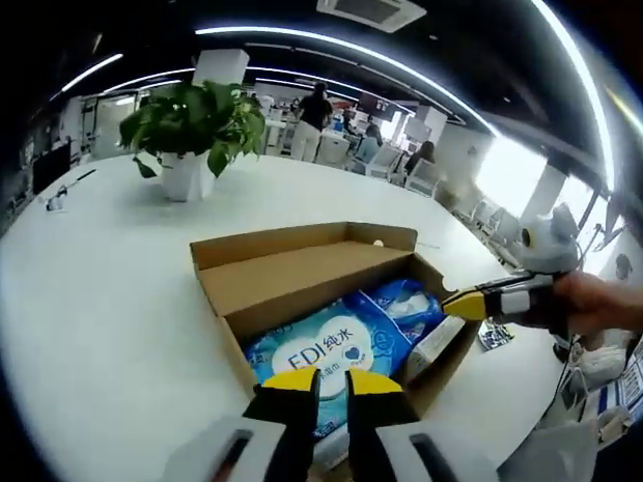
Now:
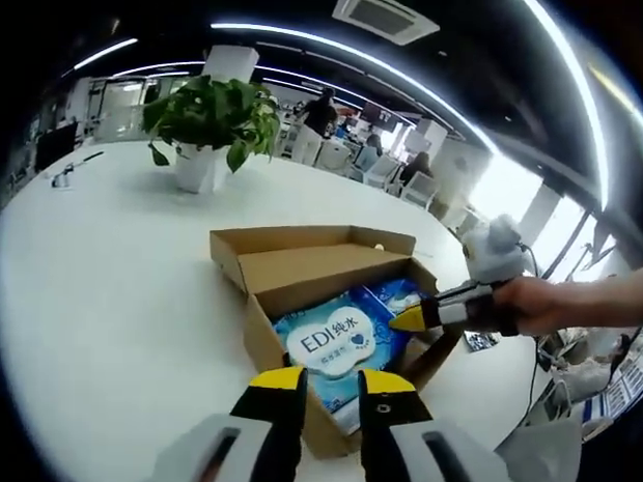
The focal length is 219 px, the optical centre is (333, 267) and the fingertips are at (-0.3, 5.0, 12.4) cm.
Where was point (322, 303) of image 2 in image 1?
[311, 314]
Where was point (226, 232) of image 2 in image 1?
[205, 243]
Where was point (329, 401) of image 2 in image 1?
[322, 424]
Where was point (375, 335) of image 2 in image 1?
[374, 346]
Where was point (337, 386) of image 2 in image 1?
[330, 407]
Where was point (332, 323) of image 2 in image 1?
[323, 337]
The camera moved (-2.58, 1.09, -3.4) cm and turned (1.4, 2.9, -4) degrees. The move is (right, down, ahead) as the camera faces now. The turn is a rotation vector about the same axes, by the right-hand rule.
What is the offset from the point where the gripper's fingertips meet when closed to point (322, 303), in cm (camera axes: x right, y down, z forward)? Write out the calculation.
Same point in image 1: (311, 314)
Lens distortion: small
With the camera's turn undone = (311, 314) rotated by (-1.4, -2.9, 4) degrees = (296, 318)
Shift in x = 296 - 322 = -26 px
Pixels from centre = 296 - 333 = -37 px
Depth = (focal length * move right - pixels from centre * move ahead) / shift = (219 * (-2.58) - (-37) * (-3.4)) / (-26) = (-565.02 - 125.8) / (-26) = -690.82 / (-26) = 26.6 cm
Right of the camera = (x - centre x) * depth / focal length = (322 - 333) * 26.6 / 219 = -1.3 cm
Down from the camera = (y - centre y) * depth / focal length = (303 - 267) * 26.6 / 219 = 4.4 cm
From the fingertips = (right, down, depth) - fingertips = (-1.3, 4.4, 26.6) - (-0.3, 5.0, 12.4) = (-1.0, -0.6, 14.2) cm
Between the fingers? no
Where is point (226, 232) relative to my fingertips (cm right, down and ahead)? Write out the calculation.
Same point in image 1: (205, 243)
Lens distortion: too large to triangulate
Depth ≈ 28.7 cm
Right of the camera ≈ -15.4 cm
Down from the camera ≈ -5.0 cm
From the fingertips = (right, down, depth) - fingertips = (-15.4, -5.0, 28.7) - (-0.3, 5.0, 12.4) = (-15.1, -10.0, 16.3) cm
Between the fingers? no
